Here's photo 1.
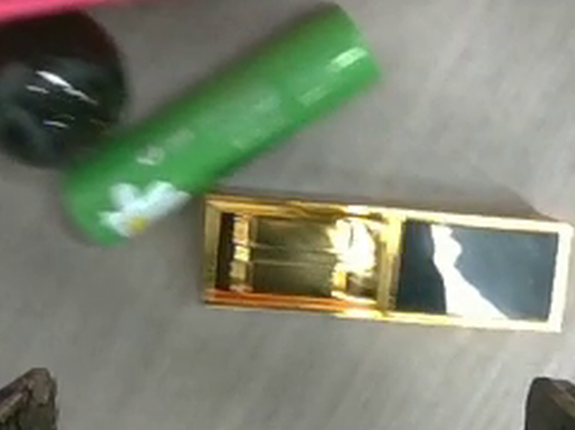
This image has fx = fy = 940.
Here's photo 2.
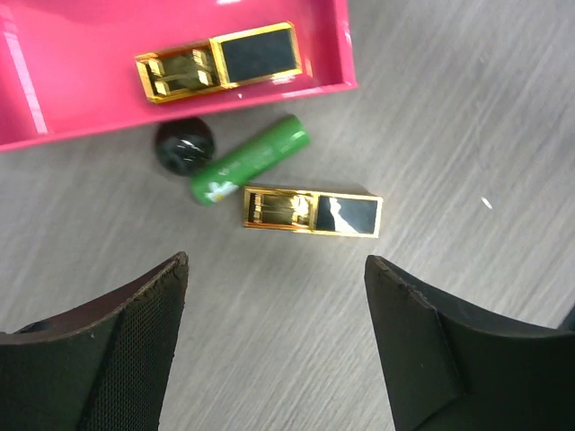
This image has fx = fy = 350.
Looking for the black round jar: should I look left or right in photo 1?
Left.
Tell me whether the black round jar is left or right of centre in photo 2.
Left.
